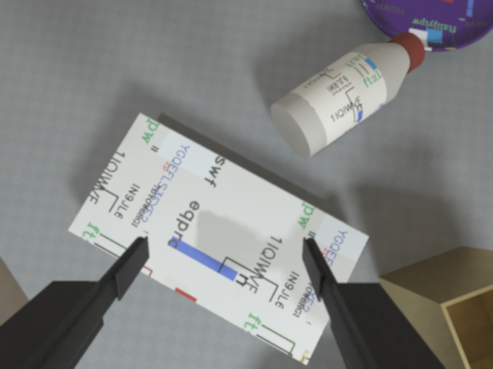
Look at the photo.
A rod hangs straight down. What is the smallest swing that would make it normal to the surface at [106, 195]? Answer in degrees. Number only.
0
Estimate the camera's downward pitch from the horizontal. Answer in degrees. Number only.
83
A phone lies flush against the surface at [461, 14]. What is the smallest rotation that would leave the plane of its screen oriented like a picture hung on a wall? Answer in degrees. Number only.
90
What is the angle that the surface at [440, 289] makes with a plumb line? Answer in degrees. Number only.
0
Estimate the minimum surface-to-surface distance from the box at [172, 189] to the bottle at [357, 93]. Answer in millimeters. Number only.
32
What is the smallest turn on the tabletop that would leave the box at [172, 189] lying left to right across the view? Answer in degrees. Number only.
29
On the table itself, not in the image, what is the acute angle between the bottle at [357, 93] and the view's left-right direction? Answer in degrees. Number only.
35
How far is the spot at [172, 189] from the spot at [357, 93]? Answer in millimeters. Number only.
146
